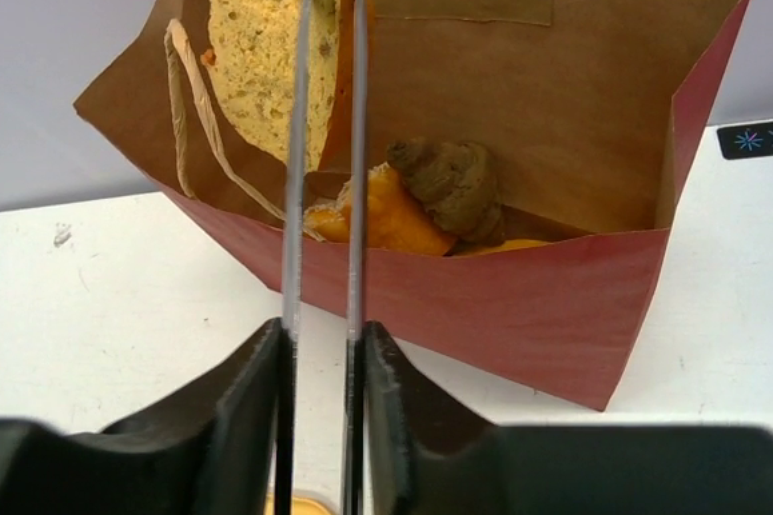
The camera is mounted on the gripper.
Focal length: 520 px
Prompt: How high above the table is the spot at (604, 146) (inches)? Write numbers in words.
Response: six inches

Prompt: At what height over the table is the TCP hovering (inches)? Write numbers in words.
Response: twelve inches

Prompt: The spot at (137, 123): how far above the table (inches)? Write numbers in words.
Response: nine inches

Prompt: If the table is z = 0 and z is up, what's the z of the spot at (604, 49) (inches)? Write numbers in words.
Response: eight inches

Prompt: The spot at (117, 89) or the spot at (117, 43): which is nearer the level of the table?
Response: the spot at (117, 43)

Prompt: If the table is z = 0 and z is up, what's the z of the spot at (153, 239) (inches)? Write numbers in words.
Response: zero inches

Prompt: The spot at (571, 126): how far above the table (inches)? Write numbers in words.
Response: six inches

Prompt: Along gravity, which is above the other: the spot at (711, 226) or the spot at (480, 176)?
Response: the spot at (480, 176)

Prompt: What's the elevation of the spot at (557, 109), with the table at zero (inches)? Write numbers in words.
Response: six inches

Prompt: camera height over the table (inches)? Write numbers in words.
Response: seventeen inches

